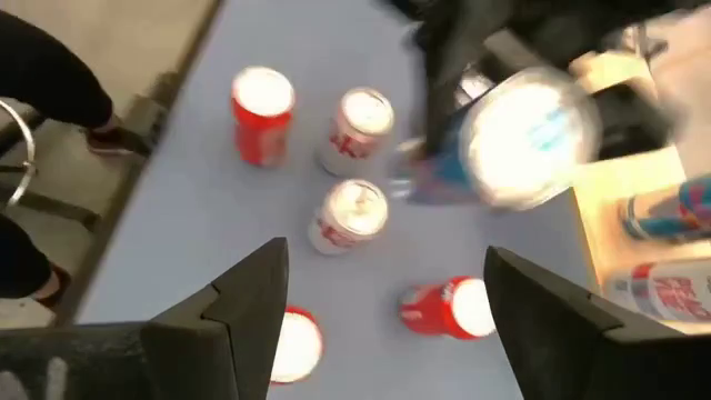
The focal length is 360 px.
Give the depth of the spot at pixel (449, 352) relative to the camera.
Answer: Approximately 457 millimetres.
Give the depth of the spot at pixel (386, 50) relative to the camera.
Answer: Approximately 565 millimetres.
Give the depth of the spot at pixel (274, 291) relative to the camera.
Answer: Approximately 86 millimetres.
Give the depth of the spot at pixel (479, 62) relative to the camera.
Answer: Approximately 185 millimetres.
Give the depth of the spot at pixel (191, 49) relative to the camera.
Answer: Approximately 472 millimetres.
